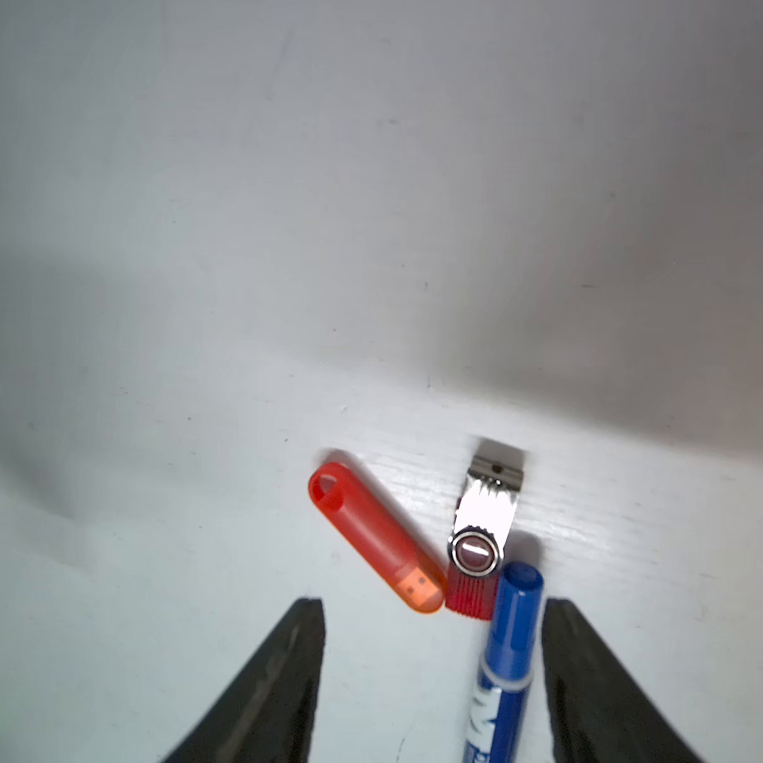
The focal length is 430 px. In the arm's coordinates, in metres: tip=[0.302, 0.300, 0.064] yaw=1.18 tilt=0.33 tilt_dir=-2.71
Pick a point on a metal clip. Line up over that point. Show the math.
Metal clip: at (484, 528)
Going straight down, the gripper lands at: (459, 503)
Gap right in the picture ≈ 0.009 m
Gap up in the picture ≈ -0.006 m
Picture right, in the arm's axes = (cos(yaw), sin(yaw)) = (cos(1.18), sin(1.18)) = (0.381, 0.925)
Picture up, in the arm's axes = (-sin(yaw), cos(yaw)) = (-0.925, 0.381)
Move = gap right × picture right + gap up × picture up = 0.009 × (0.381, 0.925) + (-0.006) × (-0.925, 0.381) = (0.009, 0.006) m
New position = tip + move = (0.302, 0.300) + (0.009, 0.006) = (0.311, 0.306) m
Distance to move = √(0.009² + 0.006²) = 0.011 m
Lined up to begin with (within 0.02 m)? 0.011 < 0.02, so yes
